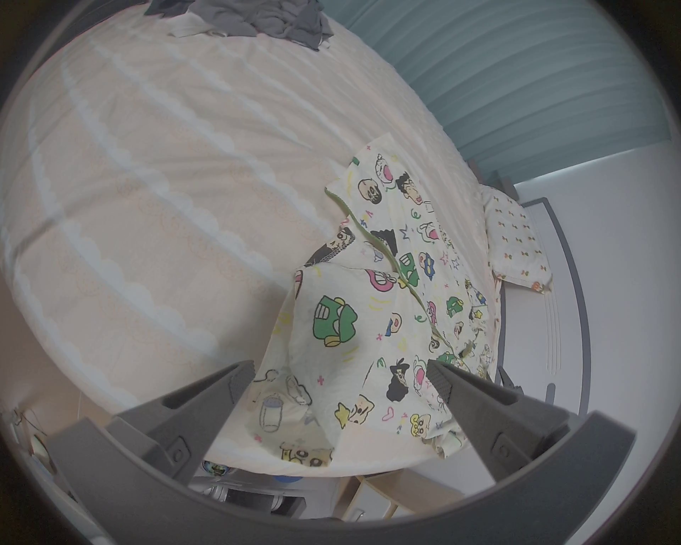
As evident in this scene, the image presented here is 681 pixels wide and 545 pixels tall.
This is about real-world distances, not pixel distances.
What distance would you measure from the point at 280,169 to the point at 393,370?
26.2cm

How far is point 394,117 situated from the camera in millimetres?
378

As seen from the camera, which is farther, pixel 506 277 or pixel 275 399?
pixel 506 277

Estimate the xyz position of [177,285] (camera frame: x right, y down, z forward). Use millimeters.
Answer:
(-118, 10, 107)

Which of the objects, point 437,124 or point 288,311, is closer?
point 288,311

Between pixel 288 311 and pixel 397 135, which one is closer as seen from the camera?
pixel 288 311

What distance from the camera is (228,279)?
0.431 feet

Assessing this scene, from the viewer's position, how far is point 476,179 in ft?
2.987

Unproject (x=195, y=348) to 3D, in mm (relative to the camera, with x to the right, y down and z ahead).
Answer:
(-106, 56, 107)

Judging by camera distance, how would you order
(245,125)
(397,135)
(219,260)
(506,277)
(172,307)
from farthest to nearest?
1. (506,277)
2. (397,135)
3. (245,125)
4. (219,260)
5. (172,307)

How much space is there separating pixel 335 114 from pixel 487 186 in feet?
3.803

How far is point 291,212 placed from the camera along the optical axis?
0.568 ft

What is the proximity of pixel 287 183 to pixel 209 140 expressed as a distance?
0.303ft

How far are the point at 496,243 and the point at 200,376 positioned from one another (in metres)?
1.054

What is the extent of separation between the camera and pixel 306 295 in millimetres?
153

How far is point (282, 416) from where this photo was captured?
123 millimetres

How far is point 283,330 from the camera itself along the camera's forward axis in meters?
0.141

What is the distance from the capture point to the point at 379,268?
0.221 metres

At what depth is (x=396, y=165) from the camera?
28.0 cm

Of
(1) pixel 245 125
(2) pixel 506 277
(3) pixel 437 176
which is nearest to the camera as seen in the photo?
(1) pixel 245 125

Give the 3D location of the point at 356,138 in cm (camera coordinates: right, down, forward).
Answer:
(2.9, -21.8, 25.7)

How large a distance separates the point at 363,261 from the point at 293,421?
0.175 meters

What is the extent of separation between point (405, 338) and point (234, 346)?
0.671ft
